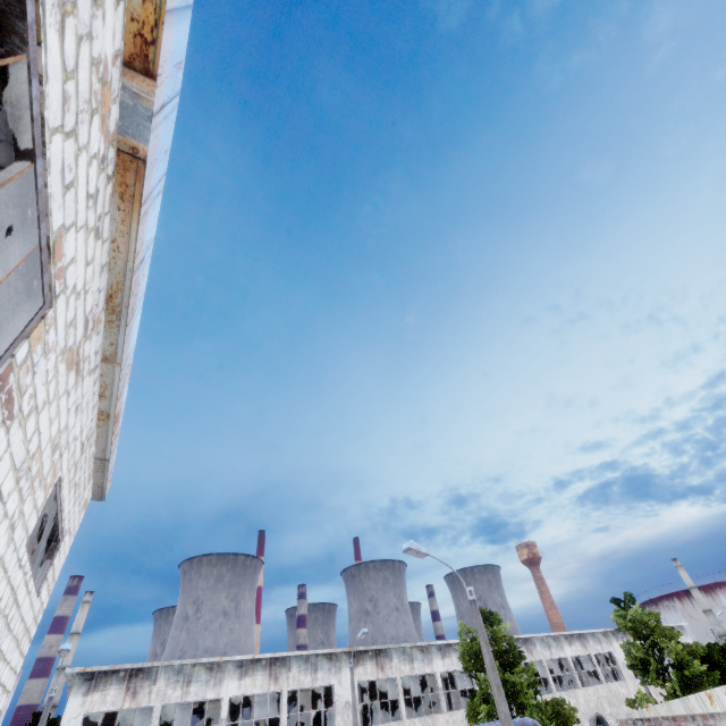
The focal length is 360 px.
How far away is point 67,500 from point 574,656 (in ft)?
173

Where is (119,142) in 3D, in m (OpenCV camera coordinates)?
(-2.66, -2.41, 3.96)

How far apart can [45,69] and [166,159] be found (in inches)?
113

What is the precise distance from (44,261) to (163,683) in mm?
31143

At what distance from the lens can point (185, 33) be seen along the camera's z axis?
414cm

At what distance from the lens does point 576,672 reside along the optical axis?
38.6 meters

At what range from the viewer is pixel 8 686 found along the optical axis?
6422mm

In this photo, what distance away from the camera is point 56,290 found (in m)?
3.54

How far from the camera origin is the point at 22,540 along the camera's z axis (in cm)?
476

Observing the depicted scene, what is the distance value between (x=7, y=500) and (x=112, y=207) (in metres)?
3.50

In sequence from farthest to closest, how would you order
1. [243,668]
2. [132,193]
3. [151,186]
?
[243,668], [151,186], [132,193]

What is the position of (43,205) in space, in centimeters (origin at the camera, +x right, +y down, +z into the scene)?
(-255, -126, 290)

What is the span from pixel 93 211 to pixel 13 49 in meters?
1.87

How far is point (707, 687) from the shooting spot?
19.9m

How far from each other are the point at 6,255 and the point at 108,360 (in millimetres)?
1926

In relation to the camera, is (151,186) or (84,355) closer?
(151,186)

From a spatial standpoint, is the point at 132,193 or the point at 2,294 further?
the point at 2,294

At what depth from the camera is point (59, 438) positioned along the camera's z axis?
508 centimetres

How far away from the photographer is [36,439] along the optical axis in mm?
4207

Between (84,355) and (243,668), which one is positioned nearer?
(84,355)

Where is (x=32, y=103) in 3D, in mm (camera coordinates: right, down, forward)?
(-2178, -1707, 2391)

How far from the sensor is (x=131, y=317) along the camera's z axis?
5.83 metres

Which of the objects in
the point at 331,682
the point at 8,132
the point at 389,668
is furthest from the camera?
the point at 389,668
